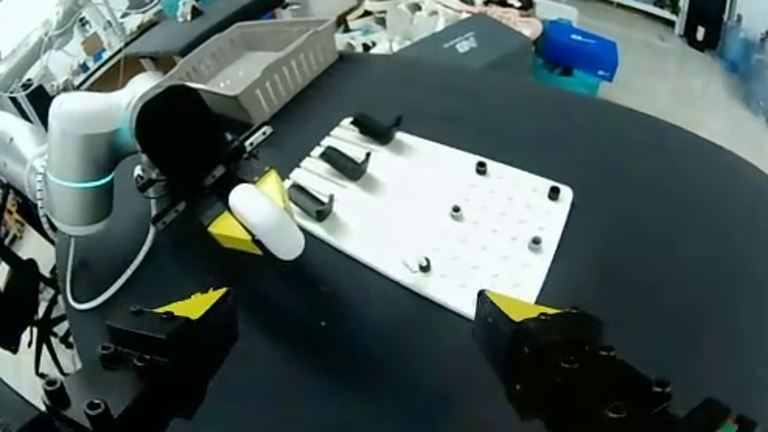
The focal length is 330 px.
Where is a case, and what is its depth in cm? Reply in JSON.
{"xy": [266, 221], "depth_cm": 18.3}
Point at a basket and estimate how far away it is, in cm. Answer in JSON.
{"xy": [305, 58], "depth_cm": 52.8}
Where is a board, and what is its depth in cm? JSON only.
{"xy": [474, 236], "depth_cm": 27.8}
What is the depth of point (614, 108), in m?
0.336
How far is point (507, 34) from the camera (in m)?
0.743
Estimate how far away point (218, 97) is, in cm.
49.1
